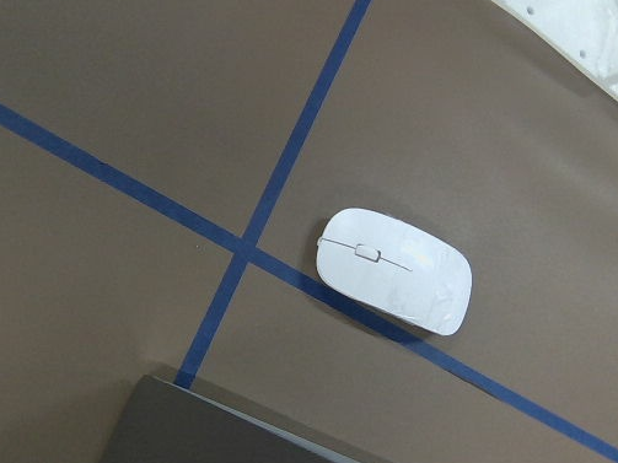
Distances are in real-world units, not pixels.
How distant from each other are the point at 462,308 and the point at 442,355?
0.116ft

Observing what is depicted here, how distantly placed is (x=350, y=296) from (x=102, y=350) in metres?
0.145

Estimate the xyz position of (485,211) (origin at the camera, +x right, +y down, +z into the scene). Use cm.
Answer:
(12.7, -1.4, 42.0)

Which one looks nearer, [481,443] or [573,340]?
[481,443]

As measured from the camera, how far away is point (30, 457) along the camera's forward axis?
27.3cm

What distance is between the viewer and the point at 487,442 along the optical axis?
15.44 inches

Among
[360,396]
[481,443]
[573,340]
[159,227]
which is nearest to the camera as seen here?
[159,227]

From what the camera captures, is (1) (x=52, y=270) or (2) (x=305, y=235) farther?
(2) (x=305, y=235)

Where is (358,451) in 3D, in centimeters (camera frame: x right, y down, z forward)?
(3.0, 13.5, 35.0)

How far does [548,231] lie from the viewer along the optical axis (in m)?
0.443

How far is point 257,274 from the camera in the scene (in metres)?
0.339

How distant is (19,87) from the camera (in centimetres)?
29.5

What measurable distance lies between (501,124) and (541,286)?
12.4cm

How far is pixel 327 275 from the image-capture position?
0.342 meters

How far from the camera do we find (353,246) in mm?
347

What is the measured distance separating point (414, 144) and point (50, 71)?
0.776ft

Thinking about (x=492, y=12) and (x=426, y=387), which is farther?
(x=492, y=12)

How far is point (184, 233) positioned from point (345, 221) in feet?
0.321

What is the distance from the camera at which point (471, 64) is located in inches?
17.14

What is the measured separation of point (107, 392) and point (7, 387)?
4.8cm

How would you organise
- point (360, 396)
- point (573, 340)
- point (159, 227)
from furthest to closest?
1. point (573, 340)
2. point (360, 396)
3. point (159, 227)

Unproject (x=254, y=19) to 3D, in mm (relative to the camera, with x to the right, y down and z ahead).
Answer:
(-34, -135, 363)

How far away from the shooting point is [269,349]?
0.335 meters
